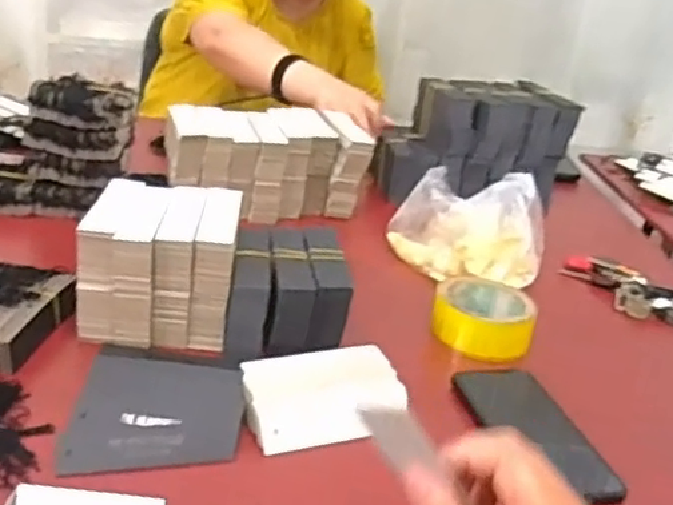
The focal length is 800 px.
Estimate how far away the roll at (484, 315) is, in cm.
80.3
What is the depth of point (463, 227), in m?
0.86
